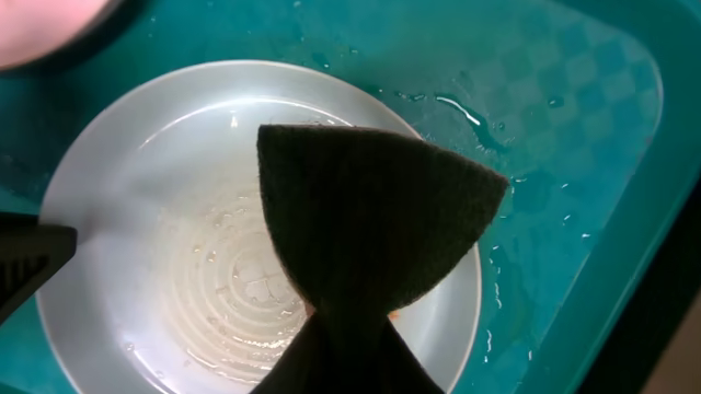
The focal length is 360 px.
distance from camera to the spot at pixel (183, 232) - 16.3 cm
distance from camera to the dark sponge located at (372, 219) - 7.0 cm
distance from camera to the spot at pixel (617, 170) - 15.5 cm
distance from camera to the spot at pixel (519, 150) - 15.6 cm
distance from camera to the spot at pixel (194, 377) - 17.3 cm
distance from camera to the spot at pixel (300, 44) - 15.3 cm
